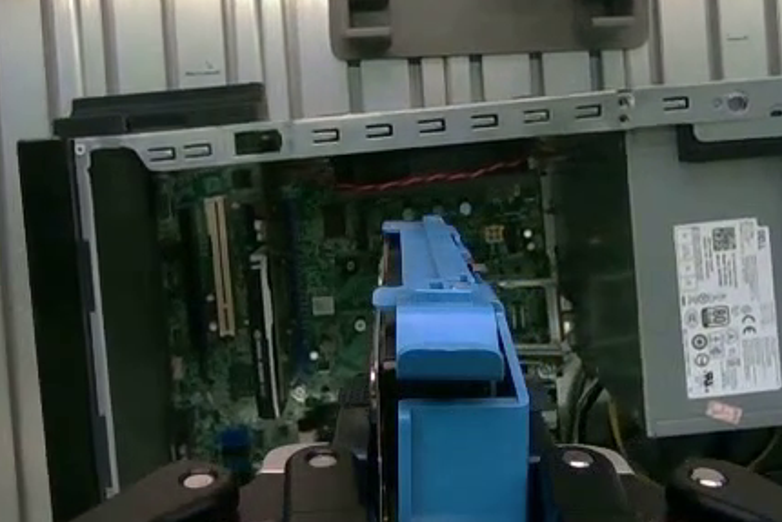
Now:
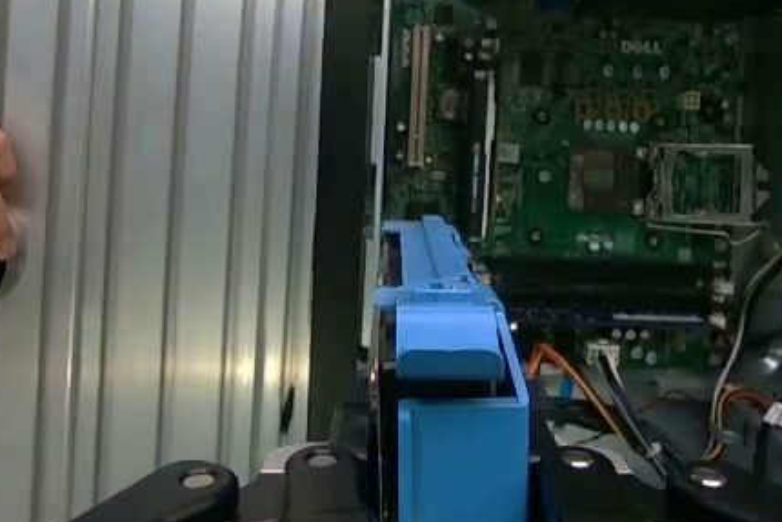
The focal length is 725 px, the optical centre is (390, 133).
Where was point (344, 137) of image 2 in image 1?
[65, 397]
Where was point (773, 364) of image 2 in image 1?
hidden
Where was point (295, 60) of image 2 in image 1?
hidden
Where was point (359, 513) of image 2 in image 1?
on the gripper
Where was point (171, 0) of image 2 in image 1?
out of view
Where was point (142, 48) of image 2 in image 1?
out of view
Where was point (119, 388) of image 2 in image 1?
out of view
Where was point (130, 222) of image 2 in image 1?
out of view
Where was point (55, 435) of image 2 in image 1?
out of view
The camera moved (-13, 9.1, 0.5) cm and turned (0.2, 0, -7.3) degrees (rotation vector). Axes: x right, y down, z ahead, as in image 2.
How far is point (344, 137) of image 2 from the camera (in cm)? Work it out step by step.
In image 1: (65, 397)
Lens distortion: small
With the camera's turn undone = (65, 397) rotated by (-0.2, 0, 7.3) degrees = (34, 356)
Shift in x = 34 - 344 = -310 px
Pixels from centre = 34 - 390 = -356 px
Depth = (focal length · move right - pixels from centre · move ahead) / shift = (725 · (-13) - (-356) · 0.5) / (-310) = (-9425 - (-178)) / (-310) = -9247 / (-310) = 29.8 cm
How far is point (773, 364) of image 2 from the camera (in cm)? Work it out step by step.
In image 1: hidden, so can't triangulate
Estimated depth ≈ 46.0 cm
